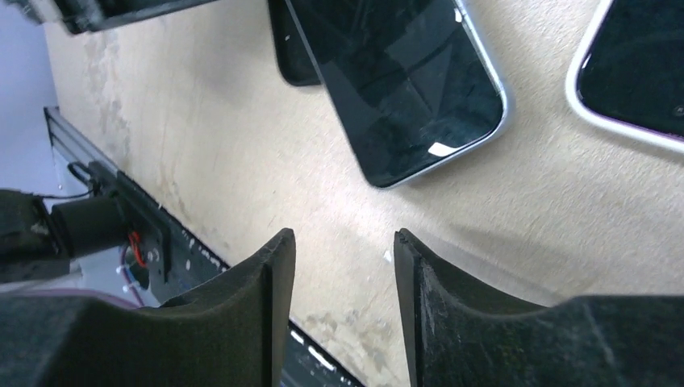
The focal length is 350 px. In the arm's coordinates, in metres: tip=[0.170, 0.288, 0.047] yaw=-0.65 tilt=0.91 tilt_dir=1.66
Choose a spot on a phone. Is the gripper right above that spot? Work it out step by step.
Phone: pixel (411, 80)
Spot straight below the gripper: (393, 214)
Gap right in the image ≈ 0.017 m
Gap up in the image ≈ 0.063 m
Image right, in the arm's axes = (cos(yaw), sin(yaw)) = (cos(-0.65), sin(-0.65)) = (0.796, -0.605)
Image up, in the arm's axes = (-sin(yaw), cos(yaw)) = (0.605, 0.796)
Move = gap right × image right + gap up × image up = 0.017 × (0.796, -0.605) + 0.063 × (0.605, 0.796) = (0.052, 0.040) m
New position = tip + move = (0.170, 0.288) + (0.052, 0.040) = (0.222, 0.328) m
Distance to move = √(0.052² + 0.040²) = 0.066 m
Lined up (within 0.02 m)? 0.066 ≥ 0.02, so no
